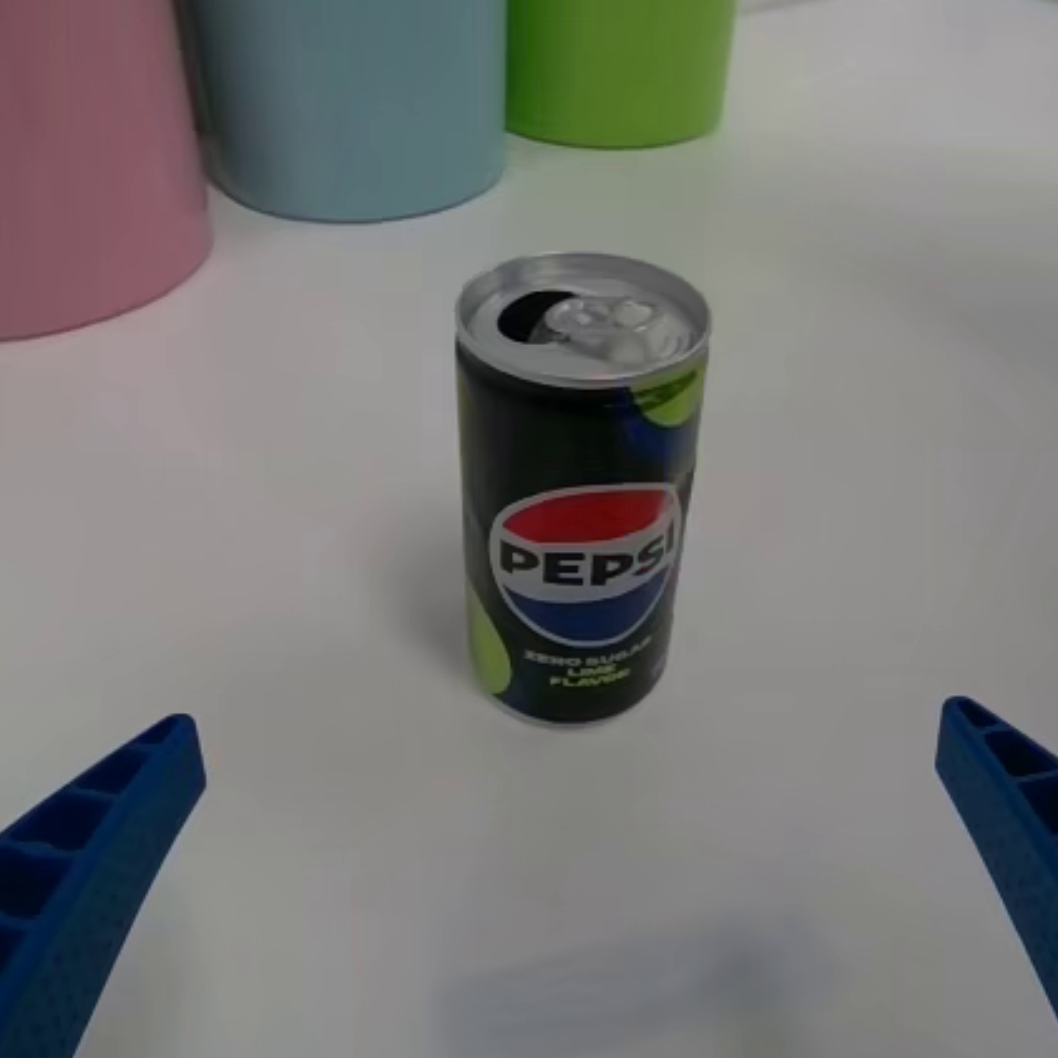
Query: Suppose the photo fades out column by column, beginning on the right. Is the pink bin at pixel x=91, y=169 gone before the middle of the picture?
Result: no
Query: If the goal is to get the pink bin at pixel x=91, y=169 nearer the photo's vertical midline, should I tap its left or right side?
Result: left
